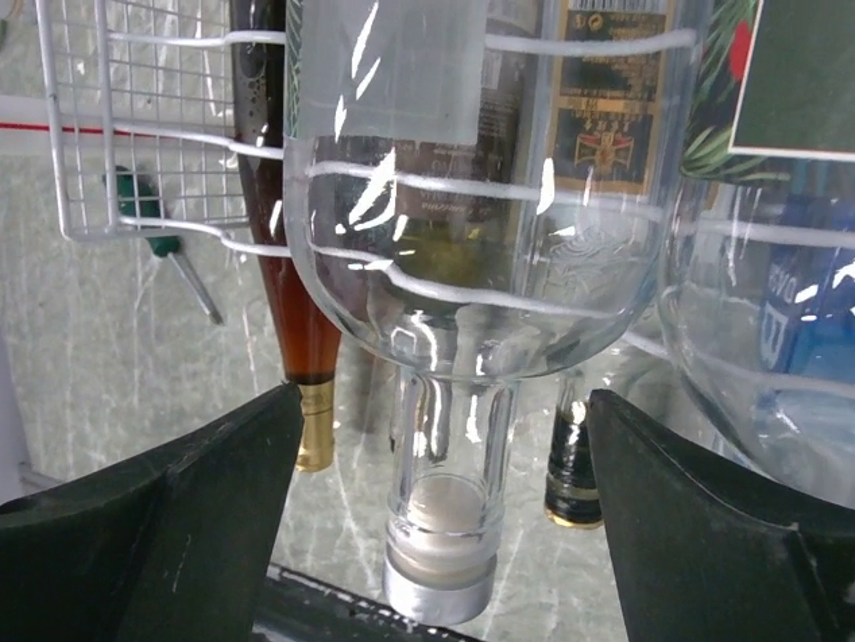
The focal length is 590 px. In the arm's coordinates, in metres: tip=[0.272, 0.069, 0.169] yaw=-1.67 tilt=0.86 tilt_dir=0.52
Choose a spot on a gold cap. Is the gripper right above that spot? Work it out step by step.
Gold cap: at (317, 394)
Spot straight below the gripper: (442, 394)
Error right in the picture ≈ -0.177 m
Error up in the picture ≈ -0.066 m
Picture right, in the arm's axes = (cos(yaw), sin(yaw)) = (cos(-1.67), sin(-1.67)) = (-0.099, -0.995)
Picture up, in the arm's axes = (-sin(yaw), cos(yaw)) = (0.995, -0.099)
Move = error right * picture right + error up * picture up = -0.177 * (-0.099, -0.995) + (-0.066) * (0.995, -0.099) = (-0.048, 0.183) m
Target = tip + move = (0.272, 0.069) + (-0.048, 0.183) = (0.224, 0.252) m
Length of the move = sqrt((-0.048)^2 + 0.183^2) = 0.189 m
Lined up (within 0.02 m)? 0.189 >= 0.02, so no
